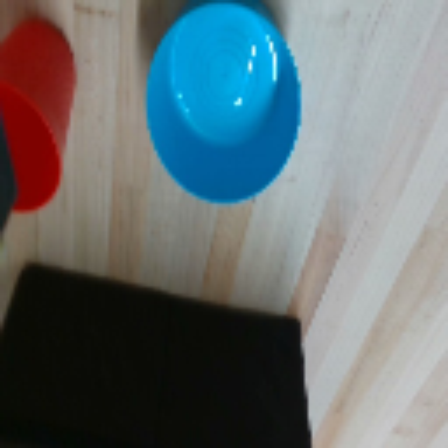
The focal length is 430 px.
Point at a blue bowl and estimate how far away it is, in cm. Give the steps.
Pixel: (222, 103)
Edge pixels: (148, 103), (299, 103)
Size in the image = 299 - 148 = 151 px
True size ≈ 11.5 cm
Depth = focal length * true size / size in the image = 430 * 11.5 / 151 = 32.7 cm
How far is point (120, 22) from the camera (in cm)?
33.3
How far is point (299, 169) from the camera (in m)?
0.394
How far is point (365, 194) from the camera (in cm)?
40.5
